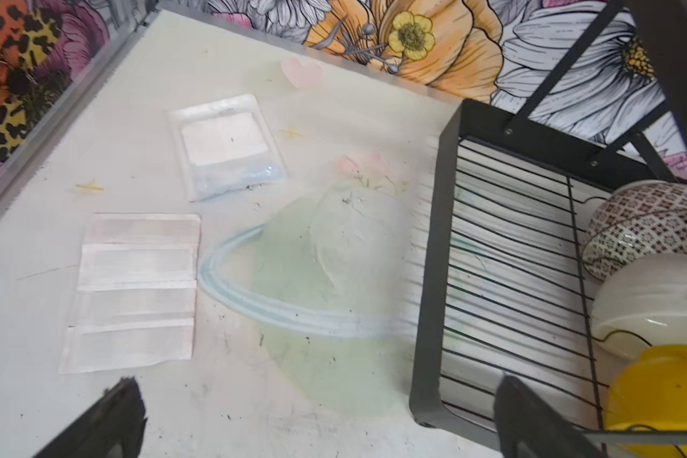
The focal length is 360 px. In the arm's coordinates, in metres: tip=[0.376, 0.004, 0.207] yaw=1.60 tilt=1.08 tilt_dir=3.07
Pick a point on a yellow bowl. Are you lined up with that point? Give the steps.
Yellow bowl: at (683, 388)
Where the gripper would land if lowered vertically: (267, 441)
Gap right in the picture ≈ 0.264 m
Gap up in the picture ≈ 0.022 m
Picture right, in the arm's axes = (cos(yaw), sin(yaw)) = (cos(1.60), sin(1.60)) = (-0.029, 1.000)
Picture up, in the arm's axes = (-sin(yaw), cos(yaw)) = (-1.000, -0.029)
Move = gap right × picture right + gap up × picture up = 0.264 × (-0.029, 1.000) + 0.022 × (-1.000, -0.029) = (-0.030, 0.263) m
New position = tip + move = (0.376, 0.004) + (-0.030, 0.263) = (0.346, 0.267) m
Length of the move = √((-0.030)² + 0.263²) = 0.265 m
Lined up (within 0.02 m)? 0.265 ≥ 0.02, so no
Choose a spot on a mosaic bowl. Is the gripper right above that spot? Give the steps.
Mosaic bowl: at (654, 217)
Where the gripper would land if lowered vertically: (267, 441)
Gap right in the picture ≈ 0.301 m
Gap up in the picture ≈ 0.139 m
Picture right, in the arm's axes = (cos(yaw), sin(yaw)) = (cos(1.60), sin(1.60)) = (-0.029, 1.000)
Picture up, in the arm's axes = (-sin(yaw), cos(yaw)) = (-1.000, -0.029)
Move = gap right × picture right + gap up × picture up = 0.301 × (-0.029, 1.000) + 0.139 × (-1.000, -0.029) = (-0.148, 0.297) m
New position = tip + move = (0.376, 0.004) + (-0.148, 0.297) = (0.228, 0.301) m
Length of the move = √((-0.148)² + 0.297²) = 0.332 m
Lined up (within 0.02 m)? 0.332 ≥ 0.02, so no
